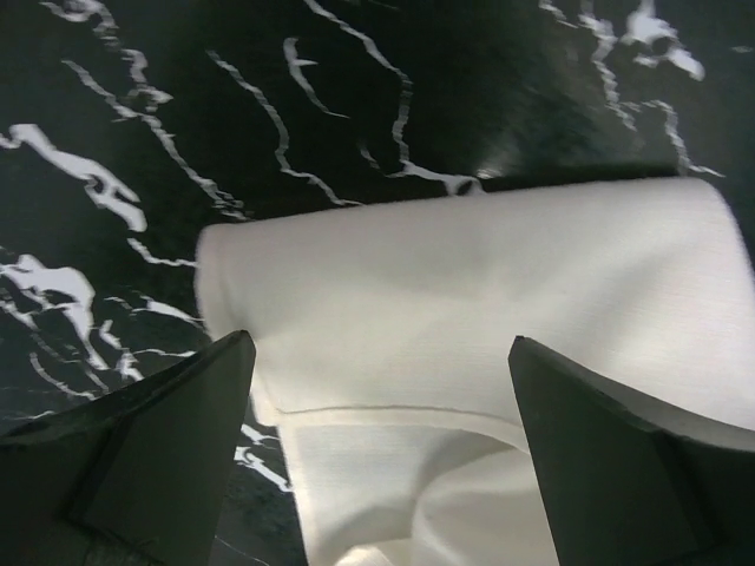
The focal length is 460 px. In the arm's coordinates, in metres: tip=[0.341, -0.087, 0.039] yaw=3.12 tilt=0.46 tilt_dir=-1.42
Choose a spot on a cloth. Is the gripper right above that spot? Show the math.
Cloth: pixel (383, 313)
Where the gripper would land: (383, 312)
Error right in the picture ≈ 0.000 m
Error up in the picture ≈ -0.001 m
Picture right, in the arm's axes = (cos(yaw), sin(yaw)) = (cos(3.12), sin(3.12)) = (-1.000, 0.022)
Picture up, in the arm's axes = (-sin(yaw), cos(yaw)) = (-0.022, -1.000)
Move = error right × picture right + error up × picture up = 0.000 × (-1.000, 0.022) + (-0.001) × (-0.022, -1.000) = (0.000, 0.001) m
Target = tip + move = (0.341, -0.087) + (0.000, 0.001) = (0.341, -0.086) m
Distance to move = √(0.000² + 0.001²) = 0.001 m
Lined up (within 0.02 m)? 0.001 < 0.02, so yes
